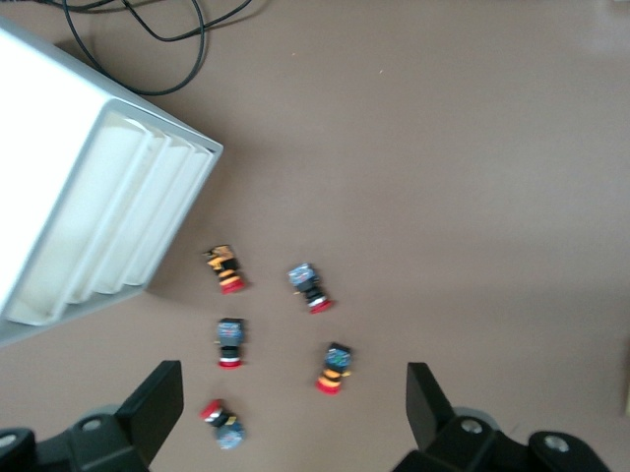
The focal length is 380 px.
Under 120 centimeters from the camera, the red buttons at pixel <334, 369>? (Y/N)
Y
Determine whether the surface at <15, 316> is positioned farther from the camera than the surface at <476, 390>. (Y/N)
N
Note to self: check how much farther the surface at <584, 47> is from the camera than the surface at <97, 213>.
Relative to the surface at <97, 213>, the surface at <584, 47> is further back by 13.3 centimeters.
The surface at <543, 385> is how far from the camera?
From the viewpoint of this photo, the surface at <543, 385> is 59.1 centimeters away.
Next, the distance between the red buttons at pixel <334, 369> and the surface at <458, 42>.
A straight line from the red buttons at pixel <334, 369> to the surface at <458, 42> would be 53.0 centimeters long.
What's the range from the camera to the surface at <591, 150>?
The picture puts the surface at <591, 150> at a depth of 55.7 centimeters.
